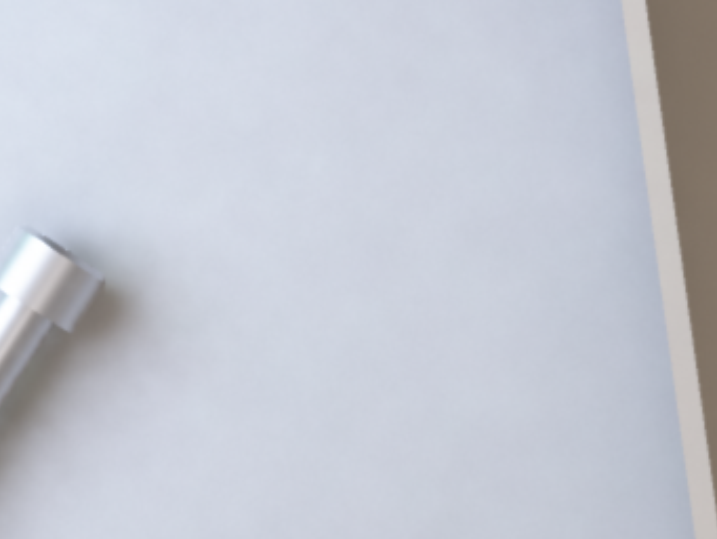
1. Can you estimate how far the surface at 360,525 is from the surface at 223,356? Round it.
0.03 m.
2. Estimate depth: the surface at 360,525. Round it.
0.43 m.
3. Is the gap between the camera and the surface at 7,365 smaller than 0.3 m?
No.
